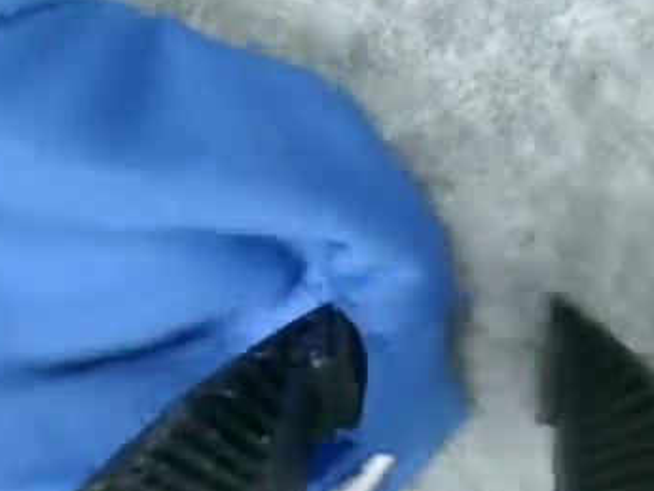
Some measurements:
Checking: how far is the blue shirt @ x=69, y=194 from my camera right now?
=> 10.6 cm.
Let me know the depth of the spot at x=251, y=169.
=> 10.6 cm.
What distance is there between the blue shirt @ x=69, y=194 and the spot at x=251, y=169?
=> 2.1 cm.
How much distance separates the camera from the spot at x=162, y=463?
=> 9.9 cm.
